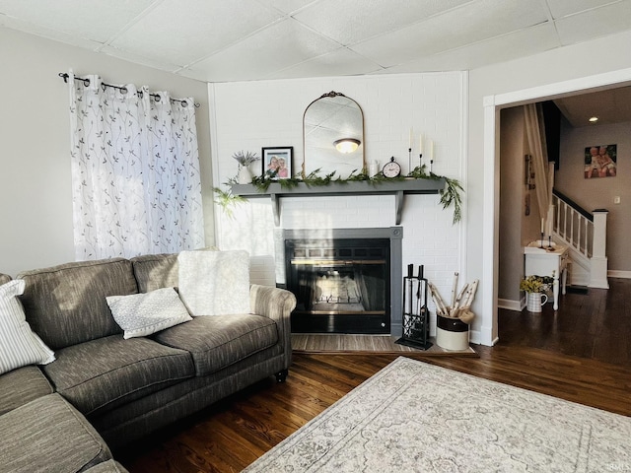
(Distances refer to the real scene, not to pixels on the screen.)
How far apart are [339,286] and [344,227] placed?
1.91 feet

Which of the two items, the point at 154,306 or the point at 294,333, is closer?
the point at 154,306

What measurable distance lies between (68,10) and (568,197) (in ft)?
23.4

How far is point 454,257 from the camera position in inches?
130

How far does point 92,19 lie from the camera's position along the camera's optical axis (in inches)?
86.7

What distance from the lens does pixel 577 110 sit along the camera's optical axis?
504 cm

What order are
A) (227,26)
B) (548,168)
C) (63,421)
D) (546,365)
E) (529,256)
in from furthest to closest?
(548,168) > (529,256) > (546,365) > (227,26) > (63,421)

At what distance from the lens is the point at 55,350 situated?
80.1 inches

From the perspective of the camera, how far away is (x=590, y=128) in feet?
20.0

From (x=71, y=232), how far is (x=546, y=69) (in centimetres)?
367

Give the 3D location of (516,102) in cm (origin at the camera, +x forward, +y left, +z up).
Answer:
(297, -161, 107)

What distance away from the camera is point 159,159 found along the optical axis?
9.98 ft

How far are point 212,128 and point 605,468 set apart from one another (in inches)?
139

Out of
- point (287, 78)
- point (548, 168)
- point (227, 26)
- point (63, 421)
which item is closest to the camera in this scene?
point (63, 421)

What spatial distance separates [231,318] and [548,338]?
2822mm

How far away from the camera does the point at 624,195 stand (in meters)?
5.86

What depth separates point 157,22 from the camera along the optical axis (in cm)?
225

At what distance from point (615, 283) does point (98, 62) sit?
703 centimetres

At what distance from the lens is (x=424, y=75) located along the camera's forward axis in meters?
3.19

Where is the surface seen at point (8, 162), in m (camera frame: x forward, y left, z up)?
(2.32, 1.92, 0.47)

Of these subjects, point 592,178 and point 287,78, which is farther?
point 592,178

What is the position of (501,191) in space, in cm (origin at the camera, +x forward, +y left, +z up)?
(424, -213, 51)

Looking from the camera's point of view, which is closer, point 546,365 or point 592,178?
point 546,365
